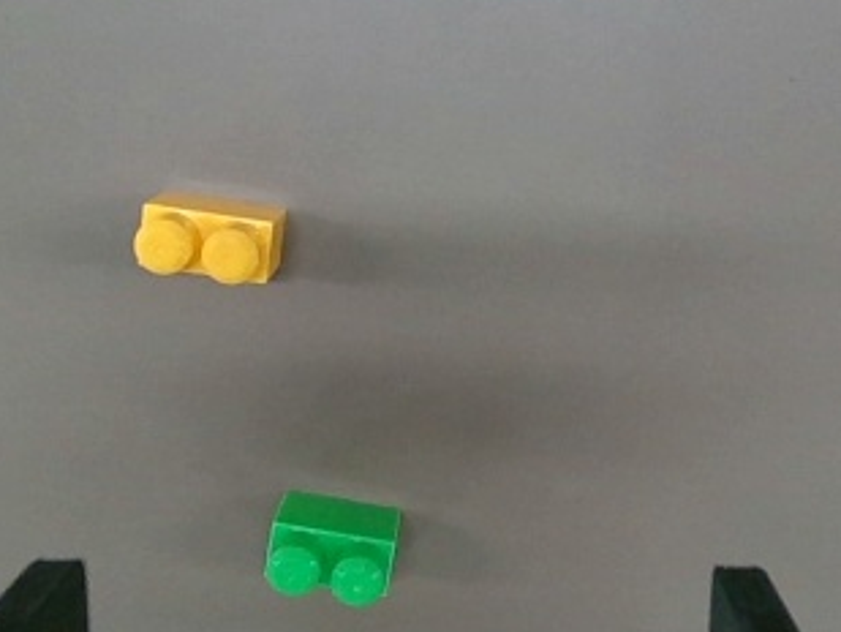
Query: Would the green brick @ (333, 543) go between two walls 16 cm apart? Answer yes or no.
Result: Yes.
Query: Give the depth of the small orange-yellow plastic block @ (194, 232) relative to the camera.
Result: Along the camera's viewing axis, the small orange-yellow plastic block @ (194, 232) is 49.4 cm out.
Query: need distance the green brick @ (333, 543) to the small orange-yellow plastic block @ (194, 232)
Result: distance from the green brick @ (333, 543) to the small orange-yellow plastic block @ (194, 232) is roughly 17.1 cm
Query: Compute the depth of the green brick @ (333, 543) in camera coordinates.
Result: Measured from the camera, the green brick @ (333, 543) is 52.7 cm away.
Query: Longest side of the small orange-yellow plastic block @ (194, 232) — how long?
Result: The longest measurement of the small orange-yellow plastic block @ (194, 232) is around 6.6 cm.
